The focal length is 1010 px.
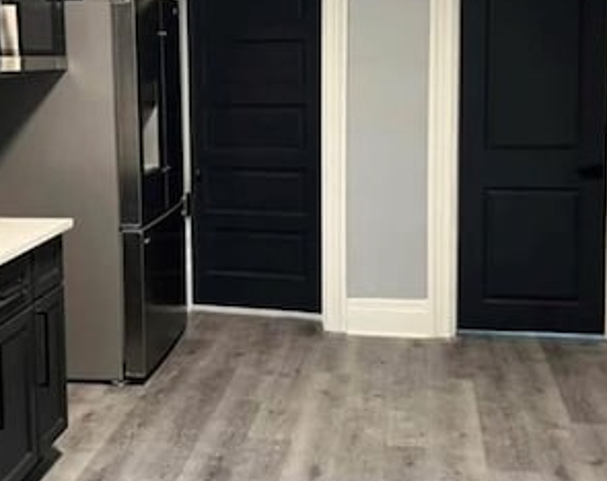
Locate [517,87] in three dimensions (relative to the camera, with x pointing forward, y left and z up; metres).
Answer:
(5.36, -1.12, 0.81)

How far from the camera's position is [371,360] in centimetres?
503

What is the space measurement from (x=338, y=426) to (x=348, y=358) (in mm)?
964

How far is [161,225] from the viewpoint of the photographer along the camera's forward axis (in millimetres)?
4801

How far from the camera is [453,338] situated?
17.9 feet

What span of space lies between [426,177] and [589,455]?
75.8 inches

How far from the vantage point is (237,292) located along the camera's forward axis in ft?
19.6

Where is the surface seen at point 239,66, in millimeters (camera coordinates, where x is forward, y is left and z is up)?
(5700, 365, 989)

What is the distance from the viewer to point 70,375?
15.1 feet

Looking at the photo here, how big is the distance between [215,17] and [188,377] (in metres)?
2.13

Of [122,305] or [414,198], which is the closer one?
[122,305]

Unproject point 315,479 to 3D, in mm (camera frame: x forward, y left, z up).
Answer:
(3573, -42, -847)

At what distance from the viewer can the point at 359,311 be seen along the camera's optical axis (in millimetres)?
5510

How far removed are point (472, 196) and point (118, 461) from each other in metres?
2.63

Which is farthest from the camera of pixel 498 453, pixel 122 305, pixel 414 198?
pixel 414 198

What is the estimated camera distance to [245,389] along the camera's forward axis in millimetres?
4583

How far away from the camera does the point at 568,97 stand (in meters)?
5.34

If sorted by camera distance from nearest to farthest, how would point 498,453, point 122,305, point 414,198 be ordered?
point 498,453
point 122,305
point 414,198

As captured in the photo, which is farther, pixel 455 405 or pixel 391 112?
pixel 391 112

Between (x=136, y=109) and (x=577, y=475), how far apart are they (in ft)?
7.76

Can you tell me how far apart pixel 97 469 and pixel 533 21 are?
3.23m

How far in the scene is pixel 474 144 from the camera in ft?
17.9
